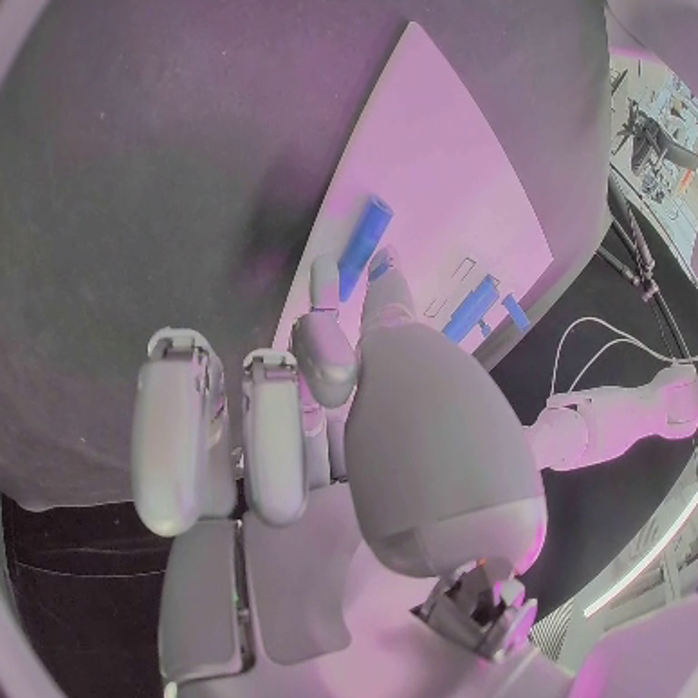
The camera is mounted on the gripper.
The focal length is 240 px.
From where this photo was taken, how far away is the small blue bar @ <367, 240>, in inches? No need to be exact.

About 4 in.

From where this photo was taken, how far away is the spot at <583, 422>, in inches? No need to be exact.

About 10 in.

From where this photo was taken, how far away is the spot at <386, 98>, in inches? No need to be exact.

About 3 in.

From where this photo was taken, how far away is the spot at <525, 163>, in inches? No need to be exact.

About 5 in.

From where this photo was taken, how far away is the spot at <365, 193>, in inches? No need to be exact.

About 4 in.

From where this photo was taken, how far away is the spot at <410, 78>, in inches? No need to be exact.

About 3 in.

